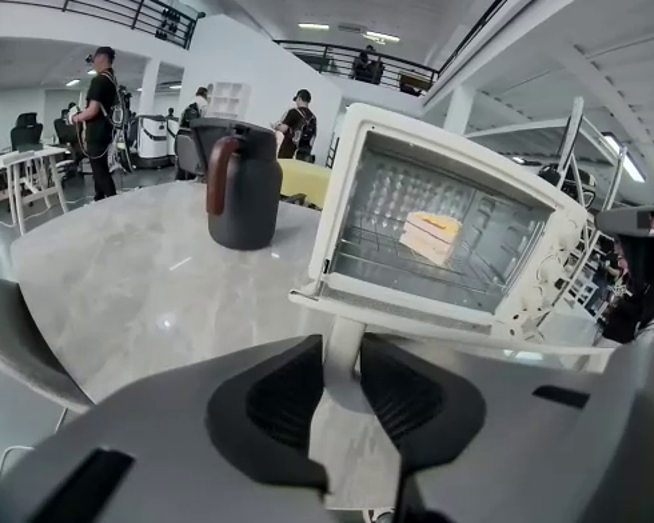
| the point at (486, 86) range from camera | 1.719 meters |
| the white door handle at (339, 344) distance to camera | 0.104 meters |
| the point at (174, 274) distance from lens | 0.267 meters |
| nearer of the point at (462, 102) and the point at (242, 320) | the point at (242, 320) |
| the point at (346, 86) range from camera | 3.551 meters |
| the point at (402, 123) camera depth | 0.188 meters |
